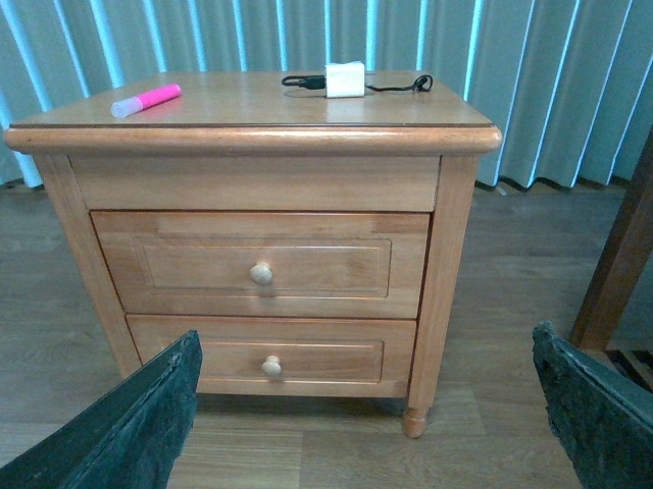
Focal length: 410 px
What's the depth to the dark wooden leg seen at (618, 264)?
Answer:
0.619 m.
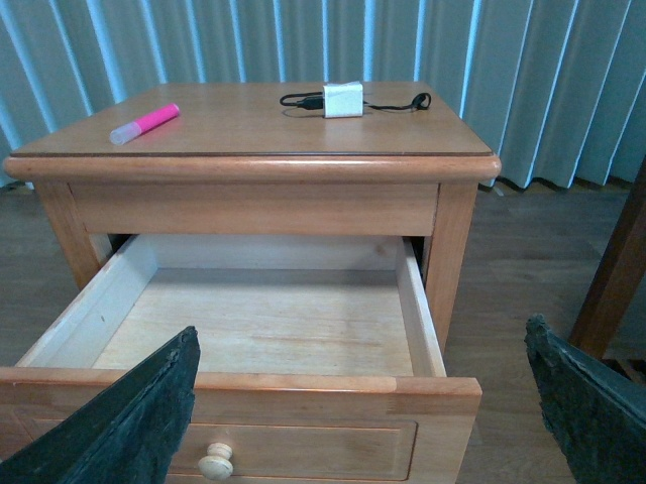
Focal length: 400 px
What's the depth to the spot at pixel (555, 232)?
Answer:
1.231 m.
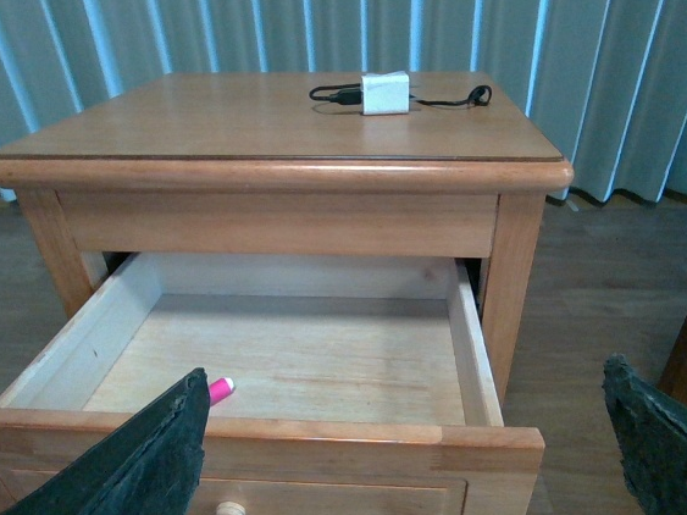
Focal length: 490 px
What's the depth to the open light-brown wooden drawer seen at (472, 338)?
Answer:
0.377 m.
